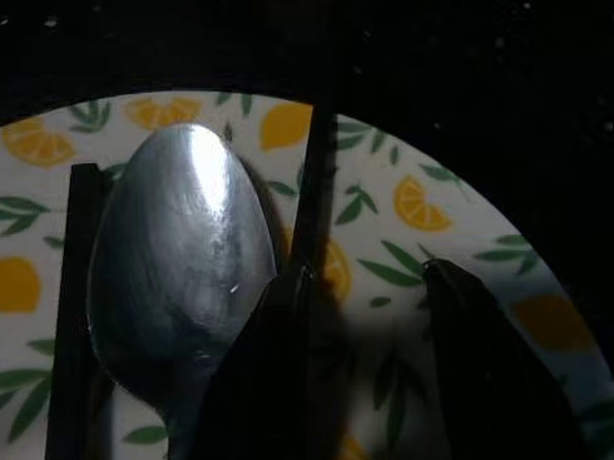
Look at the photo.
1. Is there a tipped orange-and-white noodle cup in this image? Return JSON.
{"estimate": false}
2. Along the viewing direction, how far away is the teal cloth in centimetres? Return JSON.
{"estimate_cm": null}
3. between the spot at pixel column 406, row 227 and the spot at pixel column 103, row 366 which is further from camera
Return JSON.
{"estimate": "spot at pixel column 406, row 227"}
4. Locate the spoon and estimate the distance from the camera (centimetres). Return JSON.
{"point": [182, 241], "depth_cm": 11.5}
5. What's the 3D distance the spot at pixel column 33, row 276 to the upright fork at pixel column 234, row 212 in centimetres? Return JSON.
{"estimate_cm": null}
